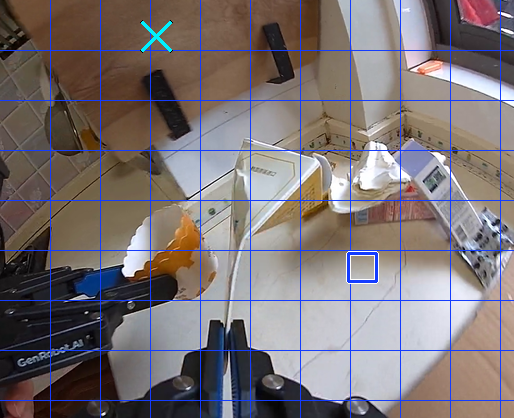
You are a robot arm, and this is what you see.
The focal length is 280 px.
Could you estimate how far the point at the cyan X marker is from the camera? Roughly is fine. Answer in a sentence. From where the picture was taken, the point at the cyan X marker is about 20 cm away.
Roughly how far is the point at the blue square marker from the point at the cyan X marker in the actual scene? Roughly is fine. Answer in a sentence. The segment joining the point at the blue square marker and the point at the cyan X marker has a length of 29 cm.
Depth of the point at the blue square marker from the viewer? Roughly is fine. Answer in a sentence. Along the camera's viewing axis, the point at the blue square marker is 26 cm out.
